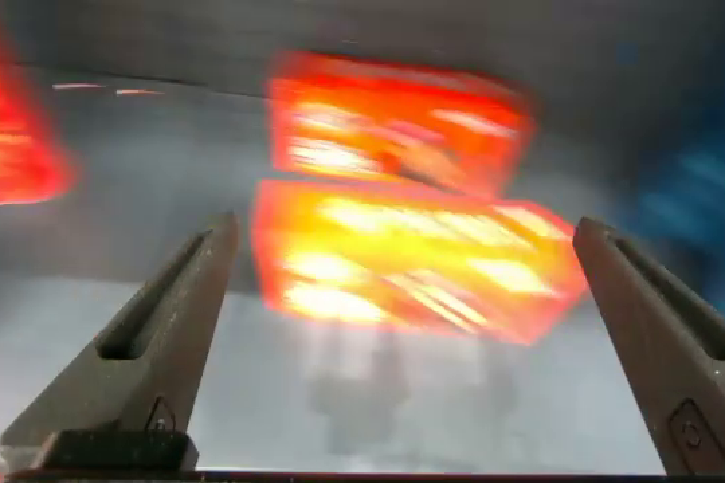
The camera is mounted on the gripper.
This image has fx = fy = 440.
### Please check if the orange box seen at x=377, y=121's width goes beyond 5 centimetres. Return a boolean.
True

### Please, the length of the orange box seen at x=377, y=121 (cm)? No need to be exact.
26

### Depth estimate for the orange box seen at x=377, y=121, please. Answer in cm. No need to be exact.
38

